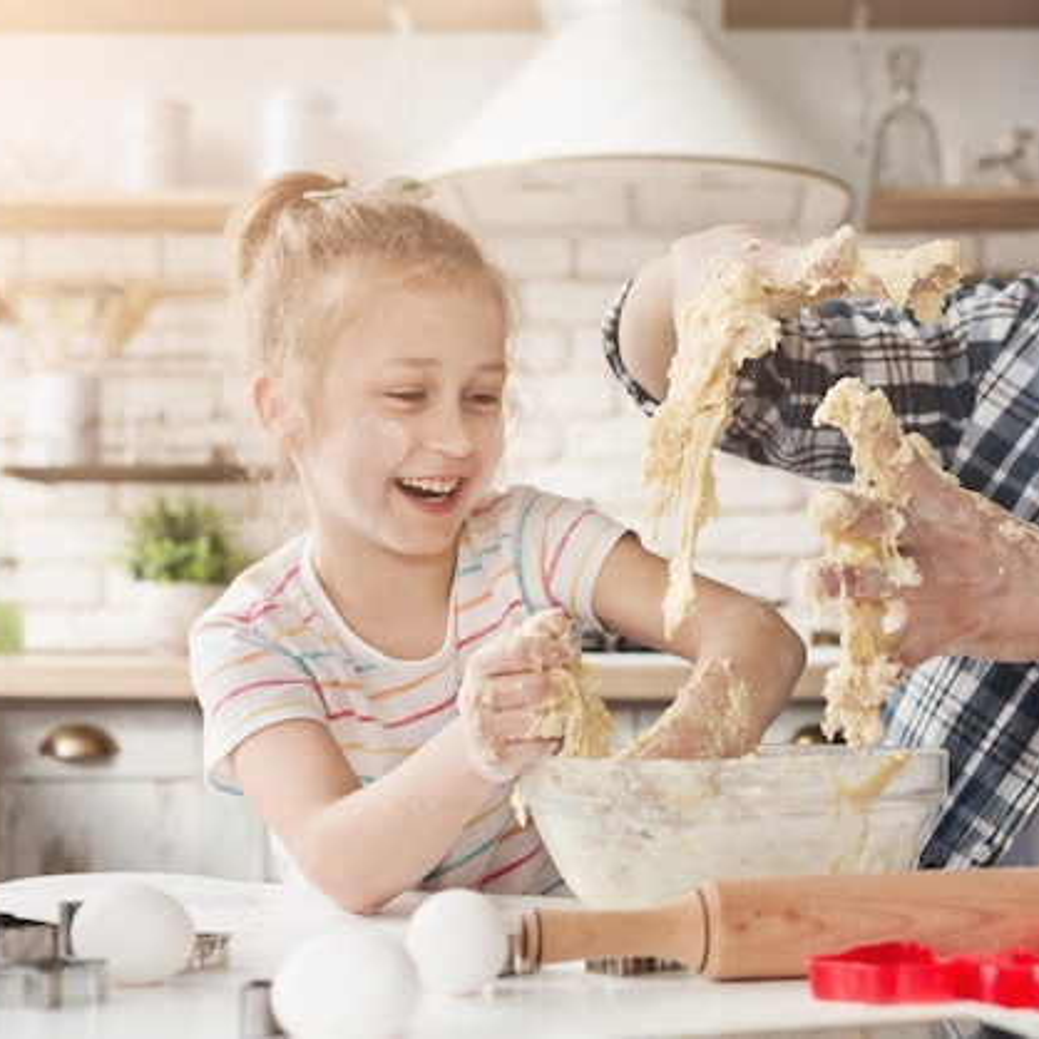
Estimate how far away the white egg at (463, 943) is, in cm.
88.7
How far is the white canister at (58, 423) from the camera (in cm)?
356.1
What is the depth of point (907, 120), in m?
3.51
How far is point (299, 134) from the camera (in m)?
3.54
